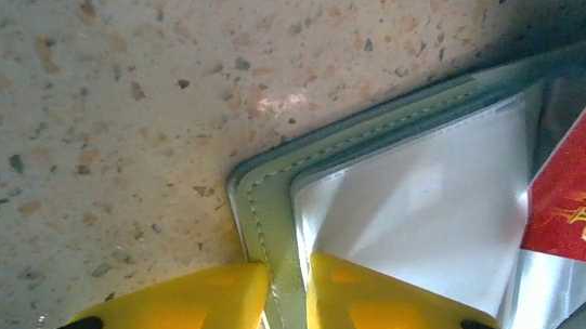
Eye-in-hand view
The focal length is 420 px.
The horizontal and vertical correction to target the red card at [577, 201] is 7.0 centimeters to the right and 1.1 centimeters up.
The along-axis distance from the fingertips to the red card at [577, 201] works out to 1.2 centimeters.
